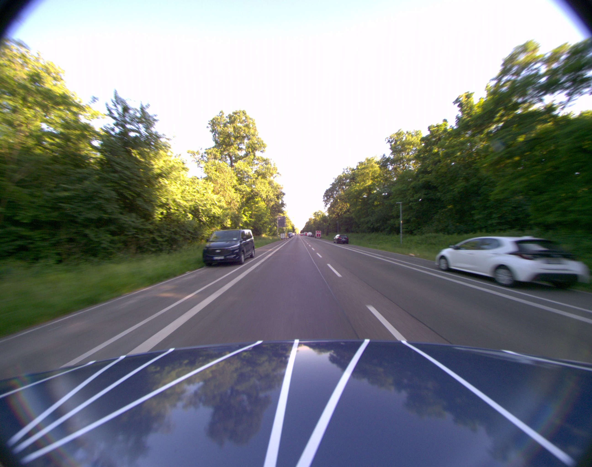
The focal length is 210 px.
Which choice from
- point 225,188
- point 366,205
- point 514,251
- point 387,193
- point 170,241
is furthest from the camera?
point 366,205

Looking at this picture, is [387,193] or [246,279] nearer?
[246,279]

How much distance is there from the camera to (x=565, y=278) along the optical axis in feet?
17.8

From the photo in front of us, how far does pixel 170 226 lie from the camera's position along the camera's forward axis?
15.9 m

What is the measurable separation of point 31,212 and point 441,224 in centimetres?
3198

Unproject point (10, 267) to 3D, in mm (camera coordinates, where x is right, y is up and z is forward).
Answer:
(-10435, -1167, 7577)

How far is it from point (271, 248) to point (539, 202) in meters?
20.9

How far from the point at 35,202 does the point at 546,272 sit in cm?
1963

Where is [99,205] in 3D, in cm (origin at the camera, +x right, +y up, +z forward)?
(-951, 145, 999)

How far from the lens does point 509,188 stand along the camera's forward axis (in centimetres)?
1224

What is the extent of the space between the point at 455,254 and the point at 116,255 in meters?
17.5

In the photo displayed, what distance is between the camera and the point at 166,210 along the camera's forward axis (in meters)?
15.3

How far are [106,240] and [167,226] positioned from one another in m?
5.69

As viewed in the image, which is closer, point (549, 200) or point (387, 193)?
point (549, 200)

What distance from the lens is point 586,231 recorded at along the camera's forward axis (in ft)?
36.1

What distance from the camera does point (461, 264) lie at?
25.0 ft

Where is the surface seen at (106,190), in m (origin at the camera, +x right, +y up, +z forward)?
(-9.33, 2.22, 10.16)

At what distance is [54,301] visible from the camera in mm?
5166

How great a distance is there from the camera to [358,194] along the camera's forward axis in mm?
42542

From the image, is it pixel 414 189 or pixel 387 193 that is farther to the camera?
pixel 387 193

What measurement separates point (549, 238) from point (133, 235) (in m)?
23.0

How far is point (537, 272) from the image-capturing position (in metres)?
5.46

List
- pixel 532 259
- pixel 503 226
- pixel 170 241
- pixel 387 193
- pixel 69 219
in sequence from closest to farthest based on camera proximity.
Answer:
pixel 532 259, pixel 69 219, pixel 170 241, pixel 503 226, pixel 387 193
